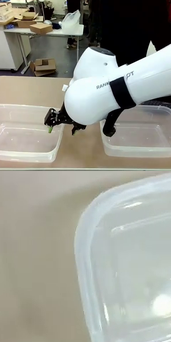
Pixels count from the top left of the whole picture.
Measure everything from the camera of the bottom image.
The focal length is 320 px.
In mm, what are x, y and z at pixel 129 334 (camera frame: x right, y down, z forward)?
(48, 82, 332)

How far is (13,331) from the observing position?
0.30 meters

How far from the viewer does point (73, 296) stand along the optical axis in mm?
309

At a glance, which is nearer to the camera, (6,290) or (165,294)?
(6,290)

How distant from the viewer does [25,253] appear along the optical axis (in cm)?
28.9

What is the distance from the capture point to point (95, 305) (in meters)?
0.32

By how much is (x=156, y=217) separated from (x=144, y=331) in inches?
4.82

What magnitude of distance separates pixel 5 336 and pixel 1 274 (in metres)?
0.06

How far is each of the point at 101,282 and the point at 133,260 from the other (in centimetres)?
3.8

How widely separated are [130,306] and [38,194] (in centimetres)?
14.4

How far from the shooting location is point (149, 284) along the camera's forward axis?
322 mm

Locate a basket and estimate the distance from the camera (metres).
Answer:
(92, 235), 0.298 metres

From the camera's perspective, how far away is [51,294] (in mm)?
303

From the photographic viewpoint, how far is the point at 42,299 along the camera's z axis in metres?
0.30

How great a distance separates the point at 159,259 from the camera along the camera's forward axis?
318mm

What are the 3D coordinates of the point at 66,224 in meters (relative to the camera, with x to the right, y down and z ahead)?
(-0.017, -0.029, 0.291)
